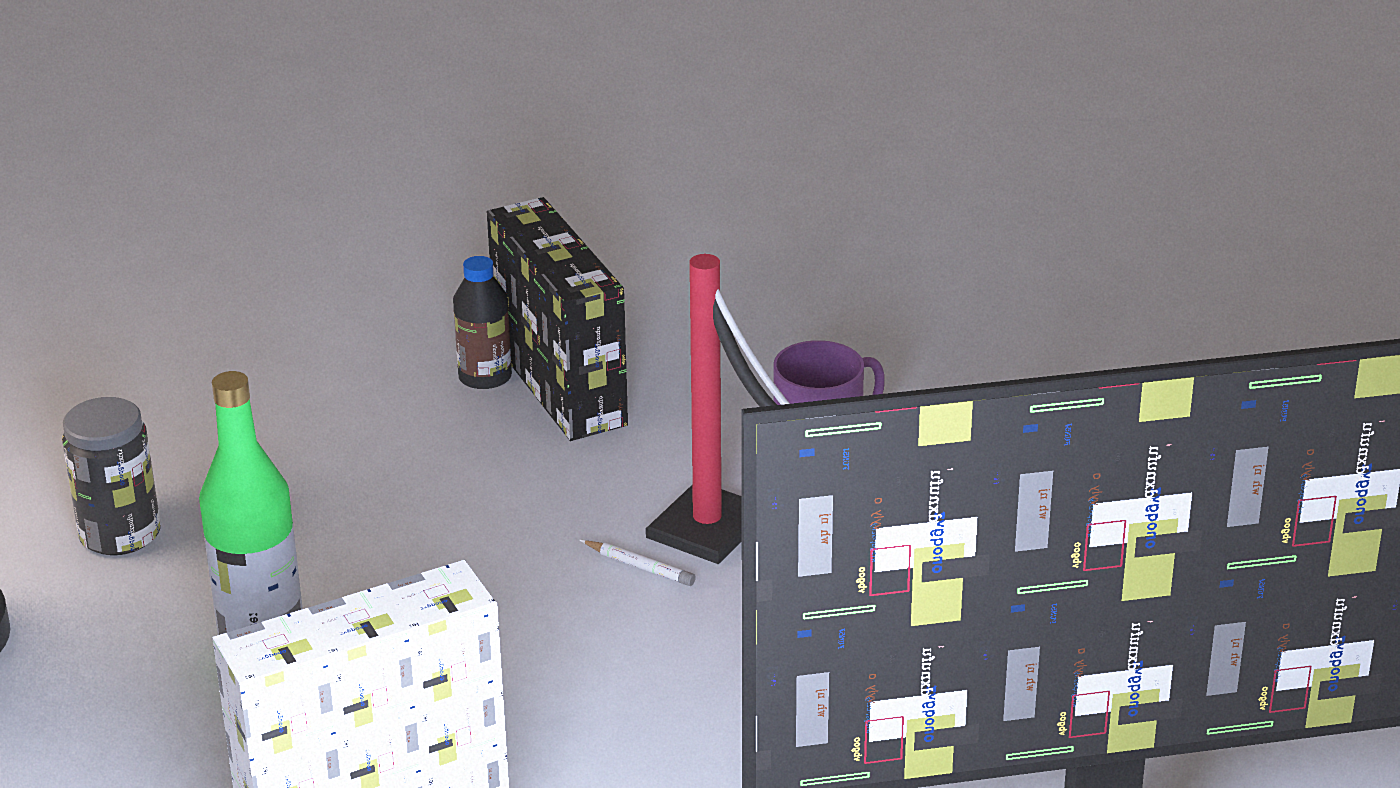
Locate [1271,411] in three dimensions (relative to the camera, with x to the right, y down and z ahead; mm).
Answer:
(406, 12, 1930)

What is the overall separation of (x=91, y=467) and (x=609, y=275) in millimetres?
530

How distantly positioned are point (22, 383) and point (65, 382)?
1.74 inches

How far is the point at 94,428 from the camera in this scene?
2495 mm

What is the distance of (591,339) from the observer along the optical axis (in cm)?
265.5

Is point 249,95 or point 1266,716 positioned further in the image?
point 249,95

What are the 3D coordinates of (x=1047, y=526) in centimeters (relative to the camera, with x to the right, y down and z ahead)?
(25.0, 9.5, 195.2)

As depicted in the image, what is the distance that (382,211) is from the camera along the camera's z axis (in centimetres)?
309.7

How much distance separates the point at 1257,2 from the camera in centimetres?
353.1

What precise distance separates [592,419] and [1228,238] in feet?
2.60

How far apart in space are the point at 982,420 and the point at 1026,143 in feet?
4.52

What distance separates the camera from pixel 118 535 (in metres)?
2.54

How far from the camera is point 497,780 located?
6.871ft

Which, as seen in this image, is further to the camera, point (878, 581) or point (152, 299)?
point (152, 299)

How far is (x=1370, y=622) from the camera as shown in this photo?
2058 millimetres

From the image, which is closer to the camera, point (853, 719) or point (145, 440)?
point (853, 719)

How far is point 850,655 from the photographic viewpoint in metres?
1.99
